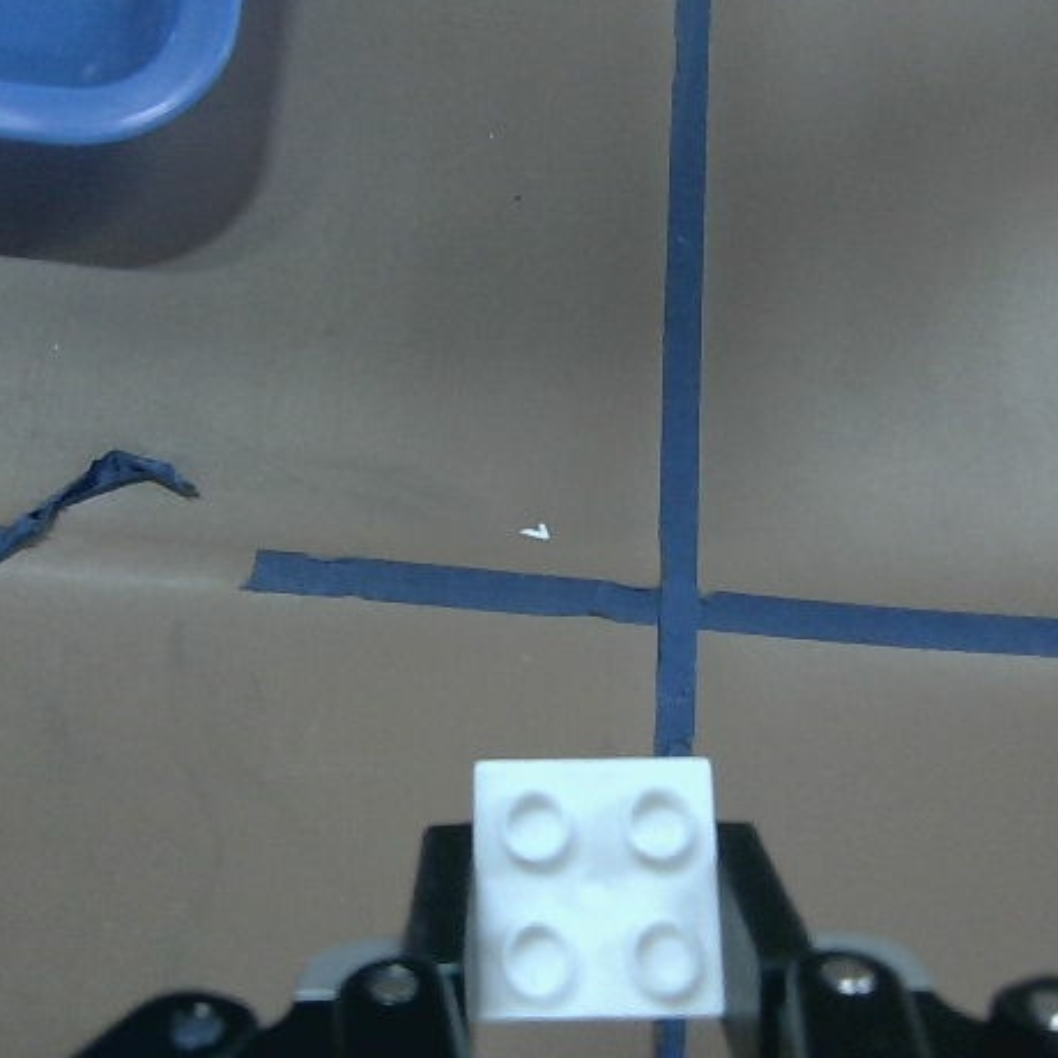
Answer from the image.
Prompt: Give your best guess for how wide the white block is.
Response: My estimate is 3.2 cm.

